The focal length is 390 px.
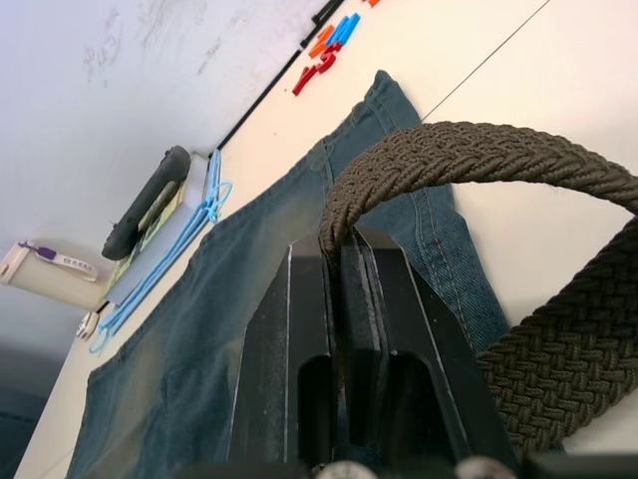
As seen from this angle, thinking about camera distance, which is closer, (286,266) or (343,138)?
(286,266)

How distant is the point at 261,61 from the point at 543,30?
0.472 metres

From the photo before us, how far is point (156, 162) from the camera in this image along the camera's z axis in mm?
695

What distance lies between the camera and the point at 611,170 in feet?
0.224

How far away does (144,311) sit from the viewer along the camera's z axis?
570 millimetres

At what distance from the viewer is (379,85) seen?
31.3 cm

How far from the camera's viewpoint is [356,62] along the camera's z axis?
0.397m

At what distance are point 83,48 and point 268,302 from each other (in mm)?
672

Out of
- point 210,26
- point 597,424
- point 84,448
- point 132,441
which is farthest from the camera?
point 210,26

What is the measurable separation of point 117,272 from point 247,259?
409 mm

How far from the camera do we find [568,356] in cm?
11.4

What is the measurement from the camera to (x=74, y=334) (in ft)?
3.020

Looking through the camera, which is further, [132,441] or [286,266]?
[132,441]

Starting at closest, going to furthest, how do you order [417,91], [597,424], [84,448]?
[597,424] < [417,91] < [84,448]

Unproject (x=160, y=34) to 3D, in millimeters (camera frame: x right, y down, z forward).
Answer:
(-230, -299, 570)

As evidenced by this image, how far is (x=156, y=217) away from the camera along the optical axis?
639mm

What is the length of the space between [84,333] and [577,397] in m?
0.826

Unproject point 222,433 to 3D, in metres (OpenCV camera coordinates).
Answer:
(-0.060, 0.126, 0.249)

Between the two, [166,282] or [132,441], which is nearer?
[132,441]

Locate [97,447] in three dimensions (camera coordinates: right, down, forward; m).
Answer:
(-0.238, 0.228, 0.418)

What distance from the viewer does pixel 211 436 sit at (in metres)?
0.253

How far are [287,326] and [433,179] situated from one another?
0.038 meters

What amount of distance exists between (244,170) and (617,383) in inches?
18.39
